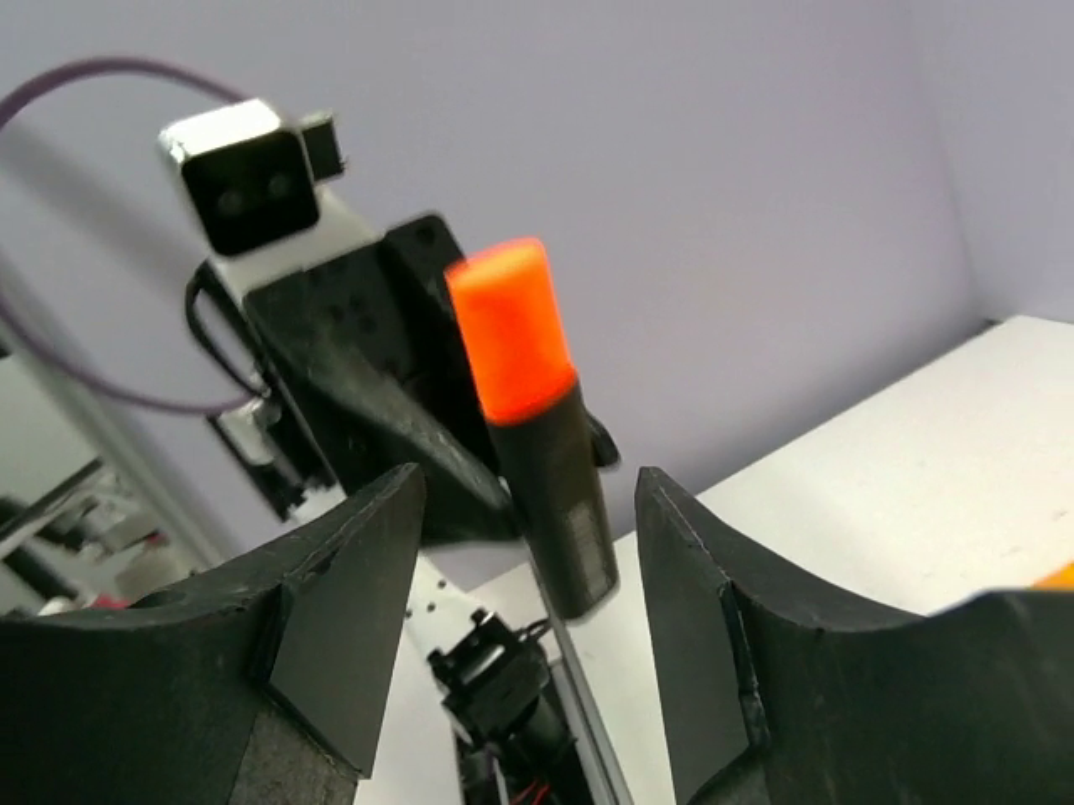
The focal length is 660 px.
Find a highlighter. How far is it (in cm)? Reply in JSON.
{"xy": [541, 420], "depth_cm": 15.2}
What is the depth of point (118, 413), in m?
0.694
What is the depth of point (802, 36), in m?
0.750
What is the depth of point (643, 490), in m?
0.138
